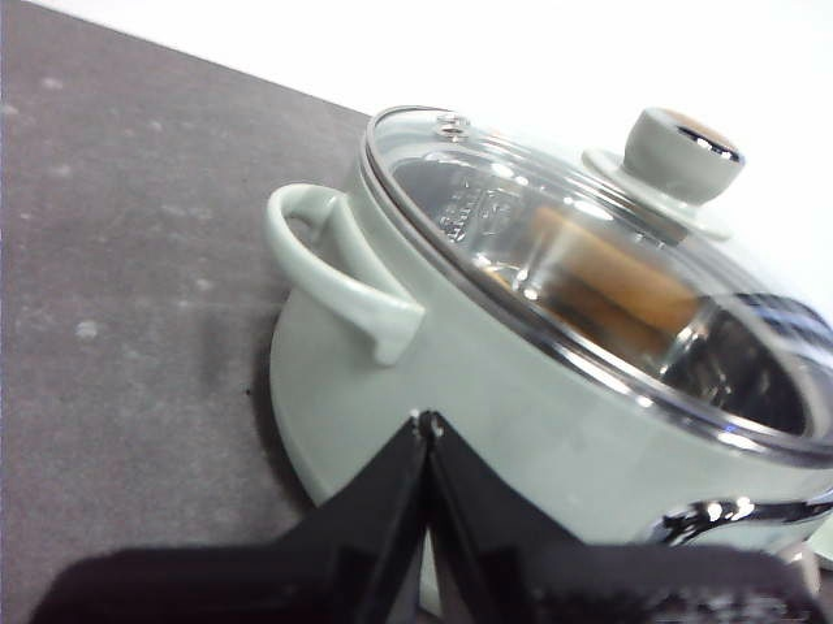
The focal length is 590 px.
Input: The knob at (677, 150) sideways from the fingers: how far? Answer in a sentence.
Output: I need to move sideways to line up with the knob at (677, 150), and the move is 9.7 cm to the right.
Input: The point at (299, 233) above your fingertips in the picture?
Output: Yes.
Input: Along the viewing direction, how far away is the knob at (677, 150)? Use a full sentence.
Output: The distance between the camera and the knob at (677, 150) comes out to 22.8 cm.
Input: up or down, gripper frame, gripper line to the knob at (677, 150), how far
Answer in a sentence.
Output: In the eye-in-hand camera, the up/down gap between the gripper's aim and the knob at (677, 150) is 5.1 cm up.
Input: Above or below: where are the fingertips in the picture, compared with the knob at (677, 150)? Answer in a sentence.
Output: In the picture, the fingertips are below the knob at (677, 150).
